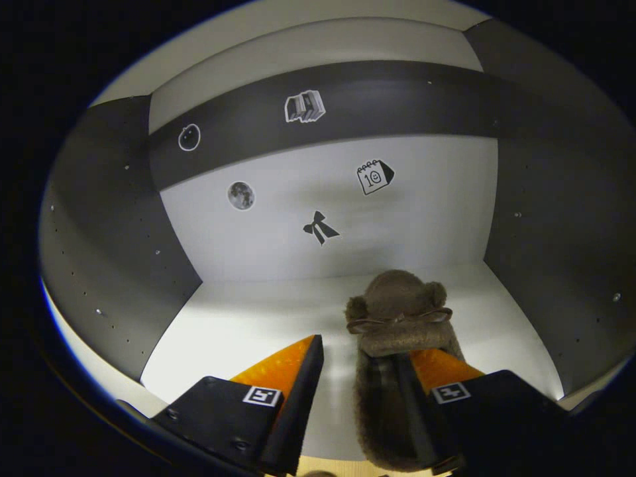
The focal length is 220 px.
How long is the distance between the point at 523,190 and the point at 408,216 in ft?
0.496

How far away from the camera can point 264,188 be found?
25.7 centimetres

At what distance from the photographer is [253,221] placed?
28.3cm

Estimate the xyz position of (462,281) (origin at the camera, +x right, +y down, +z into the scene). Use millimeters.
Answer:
(195, 67, 234)

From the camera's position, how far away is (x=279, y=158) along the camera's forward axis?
0.771 ft

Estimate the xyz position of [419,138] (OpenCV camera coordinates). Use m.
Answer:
(0.109, -0.131, 0.197)

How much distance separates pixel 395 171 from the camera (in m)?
0.223

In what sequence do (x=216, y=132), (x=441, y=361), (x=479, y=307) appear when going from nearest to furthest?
(x=441, y=361) < (x=479, y=307) < (x=216, y=132)

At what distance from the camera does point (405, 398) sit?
63 millimetres

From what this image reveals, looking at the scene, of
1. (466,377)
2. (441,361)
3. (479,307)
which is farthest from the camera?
(479,307)

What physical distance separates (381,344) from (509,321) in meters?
0.181

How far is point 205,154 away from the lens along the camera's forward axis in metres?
0.239

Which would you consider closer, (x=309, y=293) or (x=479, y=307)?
(x=479, y=307)

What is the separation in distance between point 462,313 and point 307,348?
0.185 m

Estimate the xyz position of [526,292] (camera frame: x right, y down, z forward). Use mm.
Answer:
(229, 69, 143)

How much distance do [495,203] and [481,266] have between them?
112 mm

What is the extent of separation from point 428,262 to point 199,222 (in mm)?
357

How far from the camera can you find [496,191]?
197 mm

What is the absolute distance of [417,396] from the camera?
0.056 meters

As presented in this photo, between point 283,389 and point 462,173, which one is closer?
point 283,389

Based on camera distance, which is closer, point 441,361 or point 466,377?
point 466,377

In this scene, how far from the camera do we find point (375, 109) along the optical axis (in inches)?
7.45

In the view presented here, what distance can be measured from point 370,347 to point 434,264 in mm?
221
